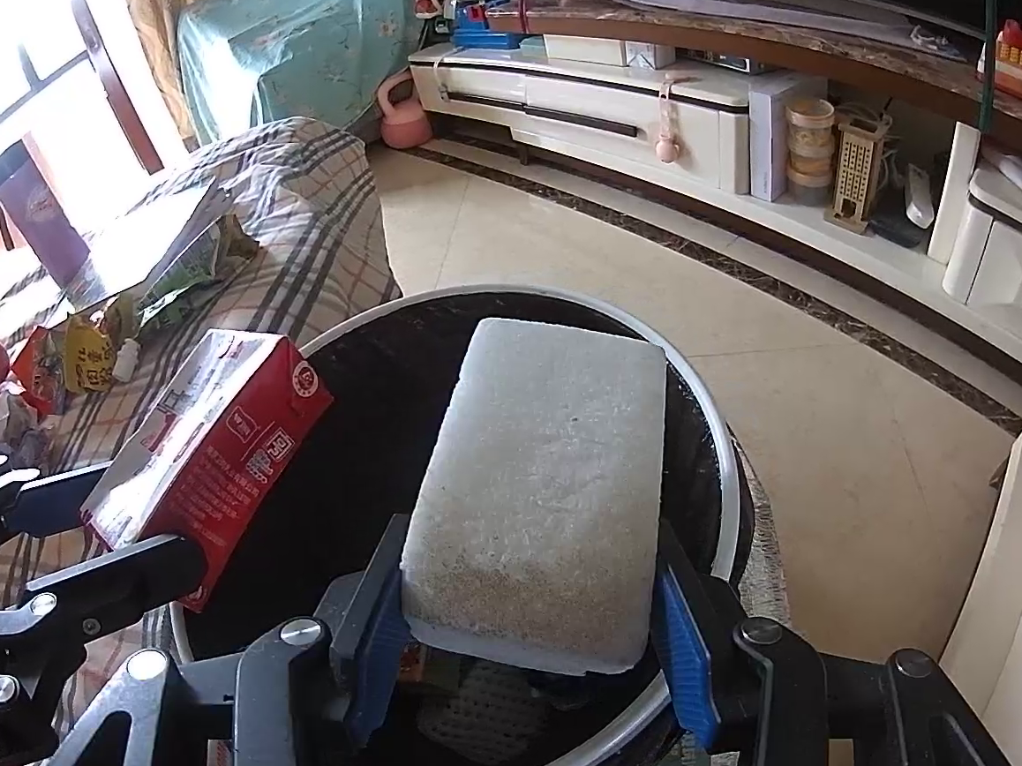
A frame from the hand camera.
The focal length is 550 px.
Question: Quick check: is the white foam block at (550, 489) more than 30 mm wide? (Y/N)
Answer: Y.

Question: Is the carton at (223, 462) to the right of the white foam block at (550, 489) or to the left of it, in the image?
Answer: Left.

